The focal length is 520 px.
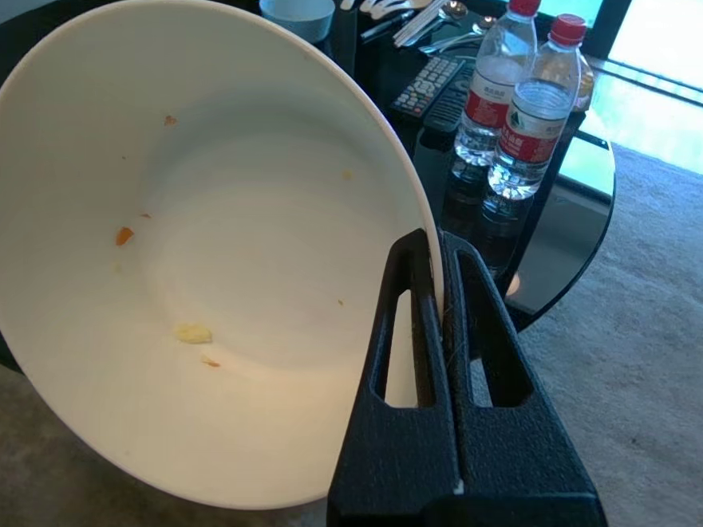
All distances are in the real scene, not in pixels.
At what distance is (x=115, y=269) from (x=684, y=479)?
99.6cm

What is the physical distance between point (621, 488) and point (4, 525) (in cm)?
94.9

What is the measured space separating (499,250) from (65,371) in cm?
50.6

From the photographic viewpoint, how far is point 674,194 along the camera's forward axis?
130.1cm

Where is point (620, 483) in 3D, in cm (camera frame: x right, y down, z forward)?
(45.1, 37.1, 82.8)

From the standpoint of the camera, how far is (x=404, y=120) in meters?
0.721

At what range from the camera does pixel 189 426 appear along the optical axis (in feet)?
0.523

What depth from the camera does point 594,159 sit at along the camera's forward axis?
70.8 cm

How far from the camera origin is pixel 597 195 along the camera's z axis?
0.652 meters

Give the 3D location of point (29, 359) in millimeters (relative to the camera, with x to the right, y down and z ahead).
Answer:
(-87, 26, 145)

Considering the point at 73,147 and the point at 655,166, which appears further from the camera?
the point at 655,166

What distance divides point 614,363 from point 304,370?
974 mm

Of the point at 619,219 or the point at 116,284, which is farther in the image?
the point at 619,219

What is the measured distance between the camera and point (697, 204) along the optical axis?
1.281 m

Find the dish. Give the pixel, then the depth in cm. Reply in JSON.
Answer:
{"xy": [198, 240], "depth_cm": 17.6}

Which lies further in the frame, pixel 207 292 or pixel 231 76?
pixel 207 292

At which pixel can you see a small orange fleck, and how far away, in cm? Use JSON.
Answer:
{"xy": [124, 236], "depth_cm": 17.1}

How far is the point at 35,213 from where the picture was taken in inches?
5.87

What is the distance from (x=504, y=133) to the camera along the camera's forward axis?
0.578 meters
